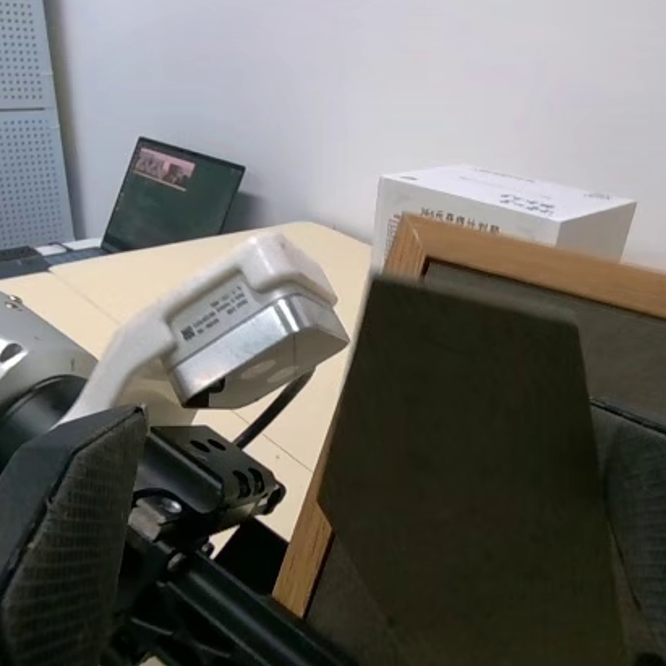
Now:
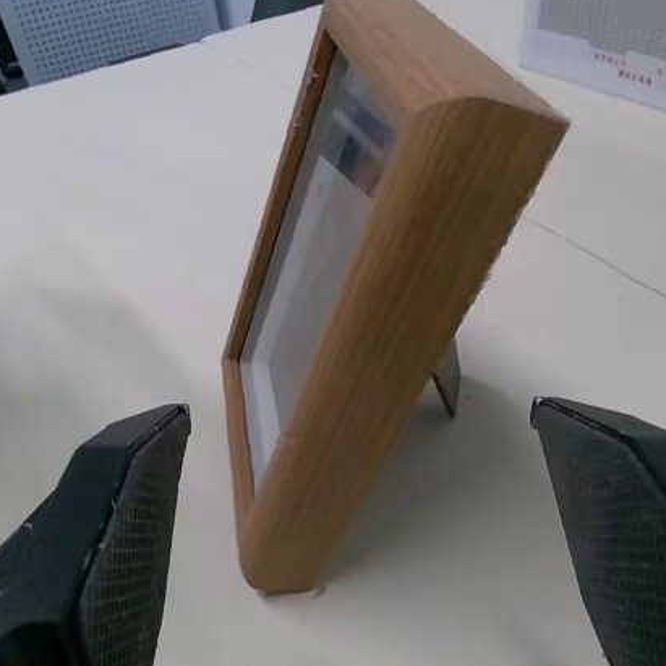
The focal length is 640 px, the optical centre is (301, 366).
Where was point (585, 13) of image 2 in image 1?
hidden
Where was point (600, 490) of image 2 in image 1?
on the gripper
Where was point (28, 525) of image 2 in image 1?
on the gripper
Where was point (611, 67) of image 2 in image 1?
hidden
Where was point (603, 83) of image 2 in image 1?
hidden
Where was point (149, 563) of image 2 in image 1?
on the gripper
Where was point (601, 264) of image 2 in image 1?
hidden
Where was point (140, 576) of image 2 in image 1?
on the gripper
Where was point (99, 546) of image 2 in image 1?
on the gripper
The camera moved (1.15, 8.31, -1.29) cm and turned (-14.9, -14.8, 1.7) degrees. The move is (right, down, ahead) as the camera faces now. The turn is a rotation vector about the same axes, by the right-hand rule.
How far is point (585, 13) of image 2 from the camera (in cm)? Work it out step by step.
Same point in image 1: hidden, so can't triangulate
Estimated depth: about 47.7 cm
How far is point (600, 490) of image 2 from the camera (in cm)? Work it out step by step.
Same point in image 1: it moves with the camera, so can't triangulate
Estimated depth: about 8.2 cm
